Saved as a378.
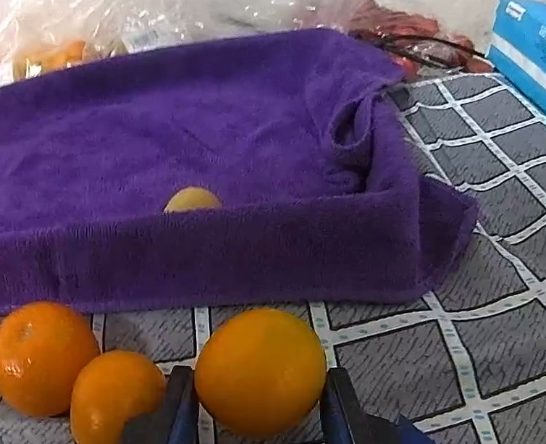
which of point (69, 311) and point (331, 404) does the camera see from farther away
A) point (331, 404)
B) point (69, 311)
B
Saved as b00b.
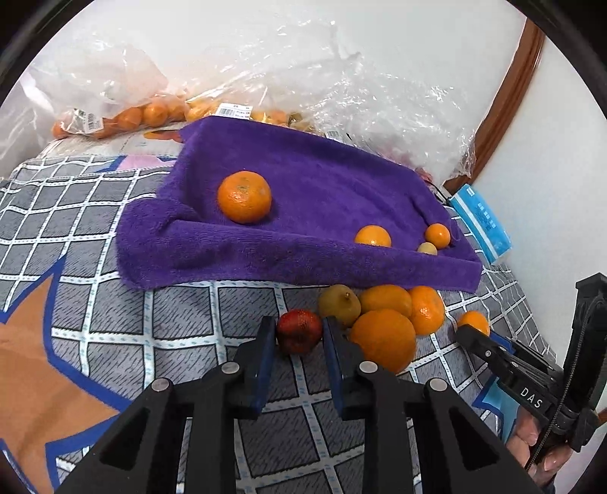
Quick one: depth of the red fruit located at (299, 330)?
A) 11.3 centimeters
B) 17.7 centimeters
A
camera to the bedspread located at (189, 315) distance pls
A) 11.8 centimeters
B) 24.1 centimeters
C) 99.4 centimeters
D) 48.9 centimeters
A
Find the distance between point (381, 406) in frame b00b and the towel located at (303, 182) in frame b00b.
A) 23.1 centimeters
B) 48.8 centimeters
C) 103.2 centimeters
A
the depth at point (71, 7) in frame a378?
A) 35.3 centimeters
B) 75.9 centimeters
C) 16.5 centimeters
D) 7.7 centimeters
A
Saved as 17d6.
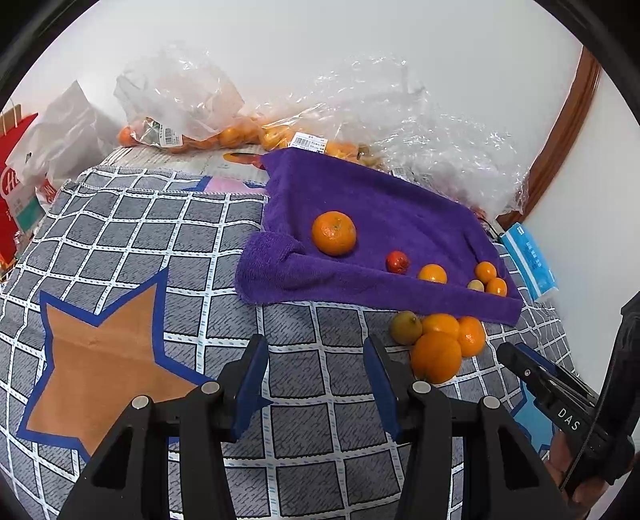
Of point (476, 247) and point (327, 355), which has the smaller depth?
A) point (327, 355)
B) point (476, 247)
A
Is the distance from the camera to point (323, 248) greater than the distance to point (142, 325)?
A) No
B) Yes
B
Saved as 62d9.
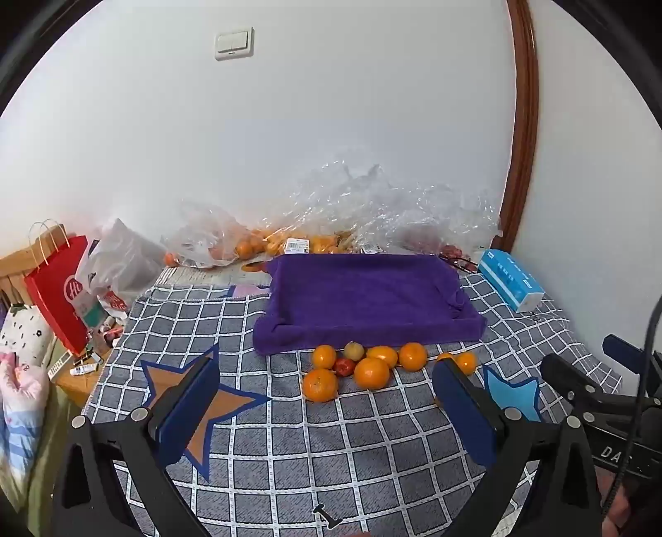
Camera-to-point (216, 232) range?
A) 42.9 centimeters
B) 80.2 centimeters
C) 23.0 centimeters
A
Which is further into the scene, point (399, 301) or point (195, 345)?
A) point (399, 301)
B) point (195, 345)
A
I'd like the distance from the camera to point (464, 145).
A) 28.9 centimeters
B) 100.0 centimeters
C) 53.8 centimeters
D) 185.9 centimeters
C
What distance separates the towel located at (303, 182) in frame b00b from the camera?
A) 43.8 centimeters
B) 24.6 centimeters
B
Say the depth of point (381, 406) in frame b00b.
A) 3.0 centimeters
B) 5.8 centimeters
B
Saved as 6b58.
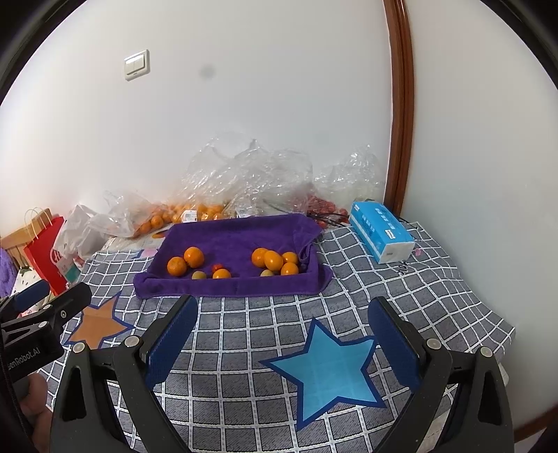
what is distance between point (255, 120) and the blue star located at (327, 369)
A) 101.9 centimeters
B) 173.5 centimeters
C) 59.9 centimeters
C
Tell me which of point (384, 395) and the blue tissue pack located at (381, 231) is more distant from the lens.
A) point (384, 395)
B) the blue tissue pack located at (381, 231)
B
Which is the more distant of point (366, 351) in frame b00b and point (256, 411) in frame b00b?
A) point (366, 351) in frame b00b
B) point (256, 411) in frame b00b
A
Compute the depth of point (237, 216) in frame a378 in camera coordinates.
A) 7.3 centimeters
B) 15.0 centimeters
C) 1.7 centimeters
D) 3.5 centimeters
B
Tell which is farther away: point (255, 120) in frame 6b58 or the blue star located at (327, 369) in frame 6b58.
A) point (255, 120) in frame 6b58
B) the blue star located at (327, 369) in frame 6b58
A
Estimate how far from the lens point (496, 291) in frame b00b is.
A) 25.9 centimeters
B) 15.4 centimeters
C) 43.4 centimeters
A
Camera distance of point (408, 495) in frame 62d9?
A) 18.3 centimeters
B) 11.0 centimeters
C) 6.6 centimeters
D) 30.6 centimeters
A
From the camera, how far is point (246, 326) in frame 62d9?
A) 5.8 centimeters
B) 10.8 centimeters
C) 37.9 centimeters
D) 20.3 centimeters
C
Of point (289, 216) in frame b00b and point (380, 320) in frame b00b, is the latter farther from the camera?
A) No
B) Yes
A
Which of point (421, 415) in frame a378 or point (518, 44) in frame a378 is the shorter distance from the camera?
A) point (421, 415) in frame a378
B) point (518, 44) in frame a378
A
